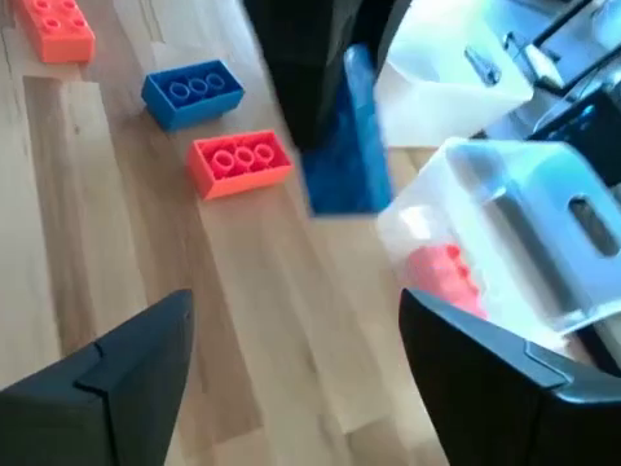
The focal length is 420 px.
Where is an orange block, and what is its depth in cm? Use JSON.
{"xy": [241, 162], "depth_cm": 26.6}
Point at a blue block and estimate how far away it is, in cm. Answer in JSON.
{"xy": [192, 92], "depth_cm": 27.9}
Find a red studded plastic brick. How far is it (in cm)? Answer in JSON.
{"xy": [439, 272], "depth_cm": 28.3}
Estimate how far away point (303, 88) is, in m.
0.151
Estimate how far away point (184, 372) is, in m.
0.096
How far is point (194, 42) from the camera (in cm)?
33.8
